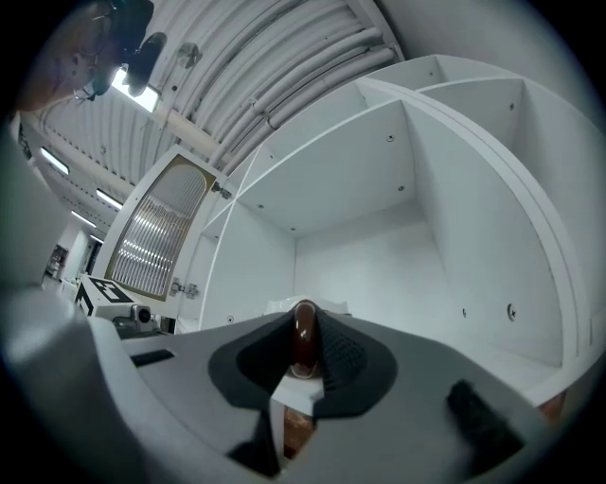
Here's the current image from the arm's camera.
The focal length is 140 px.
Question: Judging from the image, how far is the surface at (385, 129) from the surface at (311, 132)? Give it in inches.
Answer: Roughly 14.4 inches in a straight line.

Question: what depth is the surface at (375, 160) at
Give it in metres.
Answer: The camera is 0.228 metres from the surface at (375, 160).

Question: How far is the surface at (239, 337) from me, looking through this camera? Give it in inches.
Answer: About 2.3 inches from the camera.

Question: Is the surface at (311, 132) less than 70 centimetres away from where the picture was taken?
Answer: yes

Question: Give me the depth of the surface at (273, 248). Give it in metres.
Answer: It's 0.395 metres away.

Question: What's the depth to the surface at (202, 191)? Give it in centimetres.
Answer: It's 52.4 centimetres away.

